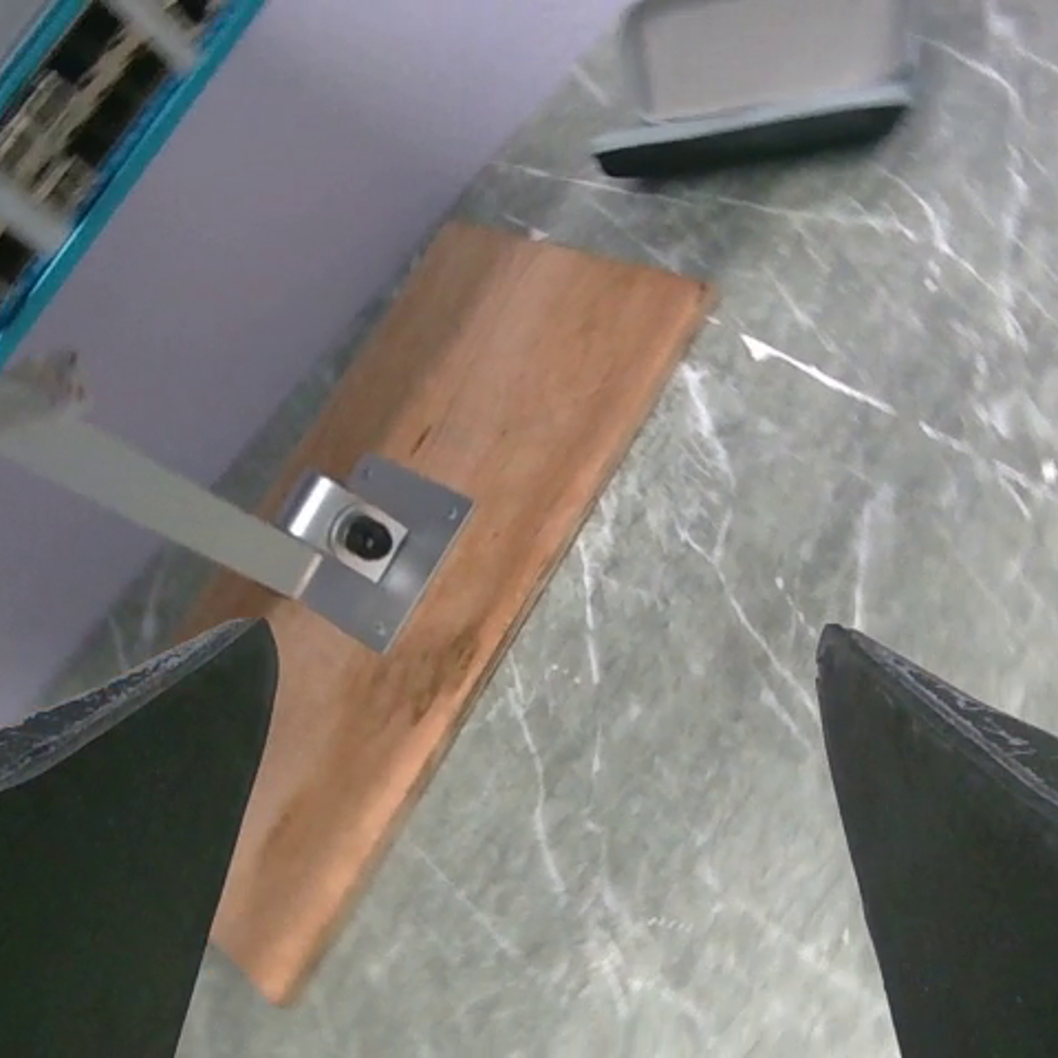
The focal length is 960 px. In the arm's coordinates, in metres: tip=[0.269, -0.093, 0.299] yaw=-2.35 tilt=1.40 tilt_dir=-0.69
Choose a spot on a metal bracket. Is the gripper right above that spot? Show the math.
Metal bracket: at (366, 538)
Spot straight below the gripper: (881, 889)
Gap right in the picture ≈ -0.234 m
Gap up in the picture ≈ 0.180 m
Picture right, in the arm's axes = (cos(yaw), sin(yaw)) = (cos(-2.35), sin(-2.35)) = (-0.703, -0.711)
Picture up, in the arm's axes = (-sin(yaw), cos(yaw)) = (0.711, -0.703)
Move = gap right × picture right + gap up × picture up = -0.234 × (-0.703, -0.711) + 0.180 × (0.711, -0.703) = (0.292, 0.040) m
Target = tip + move = (0.269, -0.093) + (0.292, 0.040) = (0.561, -0.053) m
Length of the move = √(0.292² + 0.040²) = 0.295 m
Lined up (within 0.02 m)? 0.295 ≥ 0.02, so no
